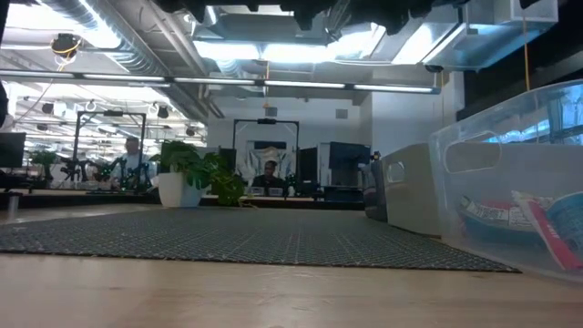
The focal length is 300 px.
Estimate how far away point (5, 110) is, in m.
0.401
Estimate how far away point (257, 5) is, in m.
0.372
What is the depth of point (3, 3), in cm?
39.7
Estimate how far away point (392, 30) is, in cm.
39.4
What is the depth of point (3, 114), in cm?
39.8
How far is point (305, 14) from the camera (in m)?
0.427
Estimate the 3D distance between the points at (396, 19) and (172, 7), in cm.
29.9
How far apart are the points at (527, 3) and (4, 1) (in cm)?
65.0
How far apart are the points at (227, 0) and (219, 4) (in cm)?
1.5
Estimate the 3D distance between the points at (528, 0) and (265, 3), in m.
0.290
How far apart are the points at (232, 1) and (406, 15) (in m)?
0.220
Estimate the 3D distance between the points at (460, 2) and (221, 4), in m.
0.278
